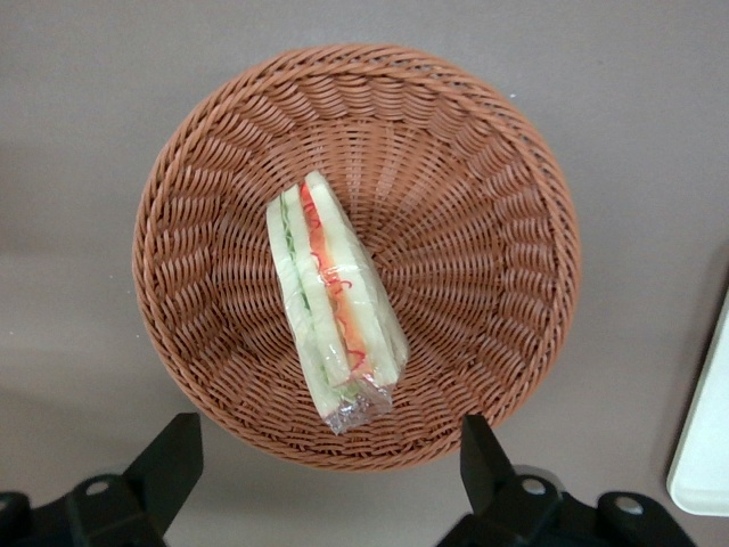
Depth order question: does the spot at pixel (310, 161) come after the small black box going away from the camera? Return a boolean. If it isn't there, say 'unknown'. unknown
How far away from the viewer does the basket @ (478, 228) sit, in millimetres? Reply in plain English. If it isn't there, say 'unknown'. The depth of the basket @ (478, 228) is 318 mm.
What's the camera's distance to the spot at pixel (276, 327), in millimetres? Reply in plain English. The distance between the camera and the spot at pixel (276, 327) comes out to 344 mm.
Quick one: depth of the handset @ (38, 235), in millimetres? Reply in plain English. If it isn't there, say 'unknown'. unknown
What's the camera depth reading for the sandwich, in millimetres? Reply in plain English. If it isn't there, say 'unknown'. From the viewpoint of this photo, the sandwich is 246 mm away.
